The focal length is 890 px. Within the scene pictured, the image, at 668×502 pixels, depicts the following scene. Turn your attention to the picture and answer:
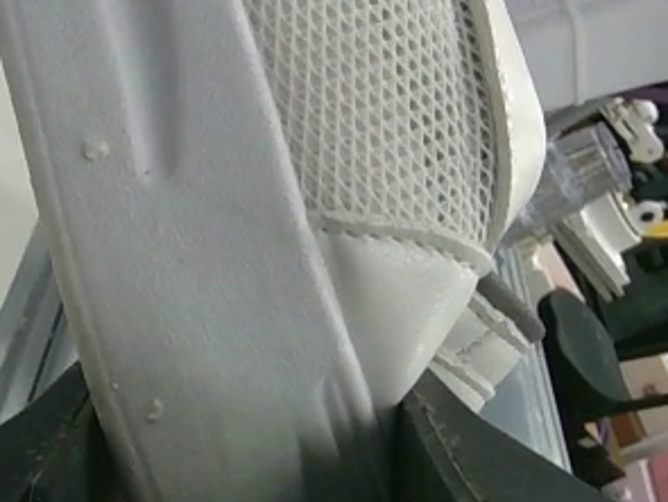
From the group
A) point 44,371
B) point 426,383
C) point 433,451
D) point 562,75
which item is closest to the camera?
point 433,451

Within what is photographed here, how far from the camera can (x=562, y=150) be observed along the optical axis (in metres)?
0.913

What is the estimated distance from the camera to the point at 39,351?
391mm

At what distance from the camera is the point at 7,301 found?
389 mm

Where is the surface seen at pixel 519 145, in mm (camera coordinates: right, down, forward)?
(26, -15, 129)

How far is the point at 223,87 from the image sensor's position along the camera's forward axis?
105 millimetres

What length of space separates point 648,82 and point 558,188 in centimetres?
48.8

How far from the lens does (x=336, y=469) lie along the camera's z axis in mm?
114

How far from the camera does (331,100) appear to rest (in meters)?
0.114

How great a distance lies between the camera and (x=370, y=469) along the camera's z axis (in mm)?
117

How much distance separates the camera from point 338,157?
11.4 cm

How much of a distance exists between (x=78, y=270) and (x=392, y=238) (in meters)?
0.041

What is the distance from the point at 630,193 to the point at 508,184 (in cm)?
144.7

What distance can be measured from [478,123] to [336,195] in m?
0.025

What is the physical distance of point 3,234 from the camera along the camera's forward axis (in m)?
0.408

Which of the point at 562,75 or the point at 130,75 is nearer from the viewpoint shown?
the point at 130,75

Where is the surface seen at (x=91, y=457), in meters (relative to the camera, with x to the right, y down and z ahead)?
(-0.030, 0.025, 0.105)

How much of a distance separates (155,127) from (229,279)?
20 mm

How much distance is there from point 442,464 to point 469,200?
4.1 cm

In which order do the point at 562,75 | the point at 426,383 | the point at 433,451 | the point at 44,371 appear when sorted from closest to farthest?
the point at 433,451 → the point at 426,383 → the point at 44,371 → the point at 562,75

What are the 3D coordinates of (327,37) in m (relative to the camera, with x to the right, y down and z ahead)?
(-0.001, -0.027, 0.114)

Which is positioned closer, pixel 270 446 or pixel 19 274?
pixel 270 446
